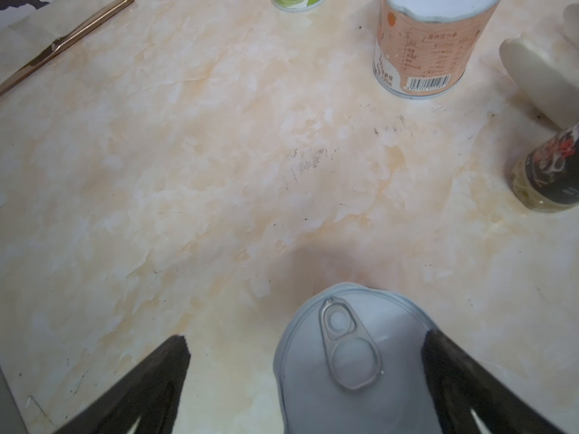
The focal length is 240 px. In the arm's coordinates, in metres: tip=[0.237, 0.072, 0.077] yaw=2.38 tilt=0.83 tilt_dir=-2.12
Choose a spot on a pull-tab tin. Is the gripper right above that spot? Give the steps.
Pull-tab tin: pixel (345, 361)
Where the gripper would land: (305, 341)
Gap right in the picture ≈ 0.016 m
Gap up in the picture ≈ -0.007 m
Picture right, in the arm's axes = (cos(yaw), sin(yaw)) = (cos(2.38), sin(2.38)) = (-0.724, 0.690)
Picture up, in the arm's axes = (-sin(yaw), cos(yaw)) = (-0.690, -0.724)
Move = gap right · picture right + gap up · picture up = 0.016 · (-0.724, 0.690) + (-0.007) · (-0.690, -0.724) = (-0.007, 0.016) m
New position = tip + move = (0.237, 0.072) + (-0.007, 0.016) = (0.230, 0.088) m
Length of the move = √((-0.007)² + 0.016²) = 0.017 m
Lined up (within 0.02 m)? 0.017 < 0.02, so yes
